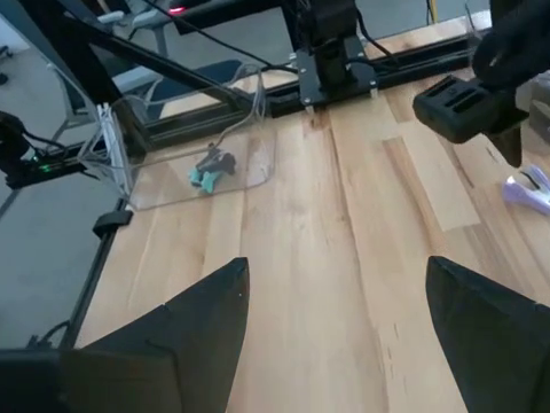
the small purple remover at (x=542, y=199) sideways correction: Right: 23.1 cm.
measured depth of the small purple remover at (x=542, y=199): 37.8 cm.
